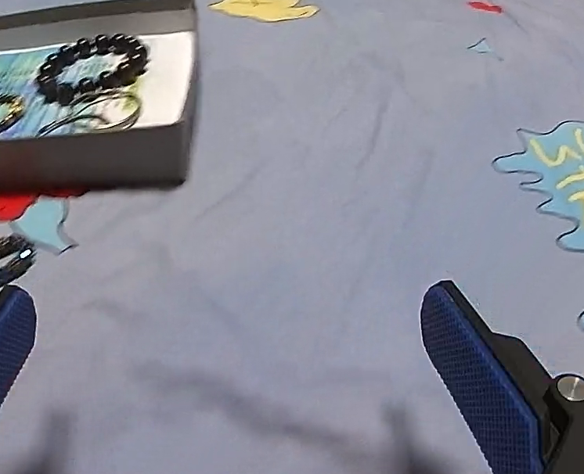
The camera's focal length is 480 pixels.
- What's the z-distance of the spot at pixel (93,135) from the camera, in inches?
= 8.2
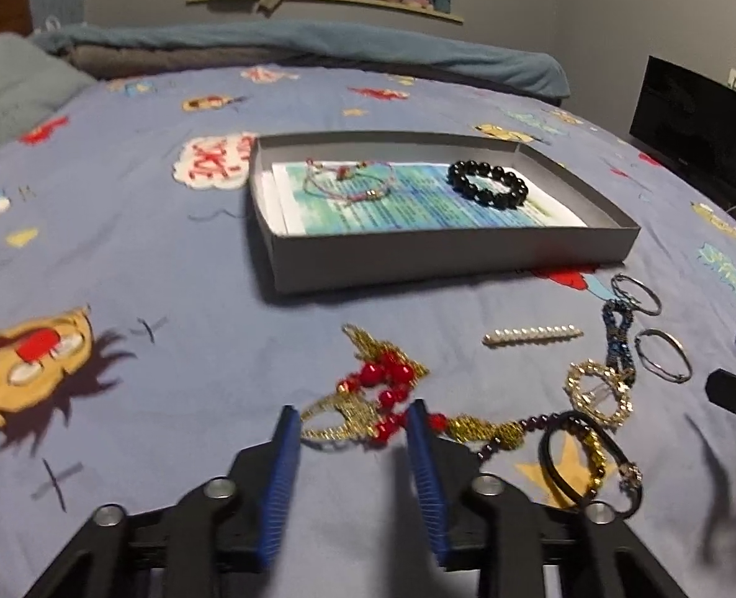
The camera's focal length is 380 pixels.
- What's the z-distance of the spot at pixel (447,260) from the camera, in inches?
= 8.5
